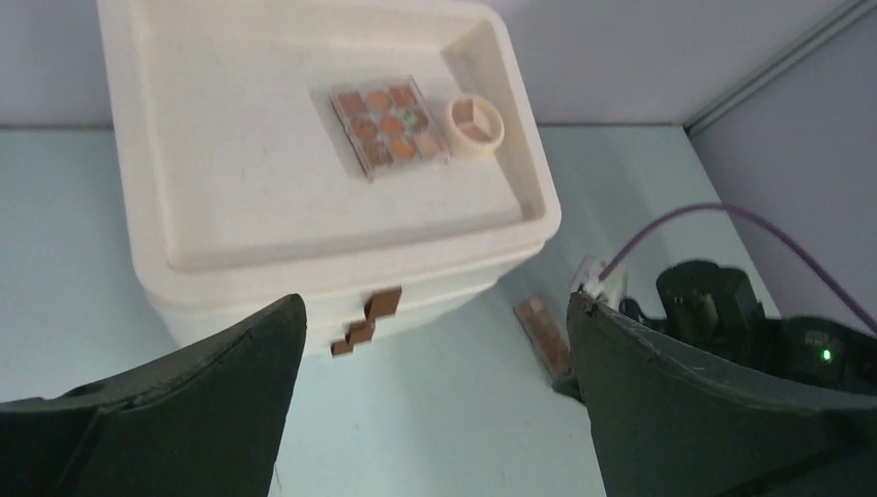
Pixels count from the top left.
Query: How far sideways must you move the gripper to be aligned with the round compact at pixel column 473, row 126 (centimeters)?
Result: right 2.6 centimeters
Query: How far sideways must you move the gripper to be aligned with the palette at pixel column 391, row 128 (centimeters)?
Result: left 3.2 centimeters
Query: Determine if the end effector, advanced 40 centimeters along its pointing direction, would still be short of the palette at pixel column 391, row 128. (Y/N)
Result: N
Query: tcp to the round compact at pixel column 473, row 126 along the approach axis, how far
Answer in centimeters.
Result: 19.9 centimeters
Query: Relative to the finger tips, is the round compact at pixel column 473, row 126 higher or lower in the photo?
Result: higher
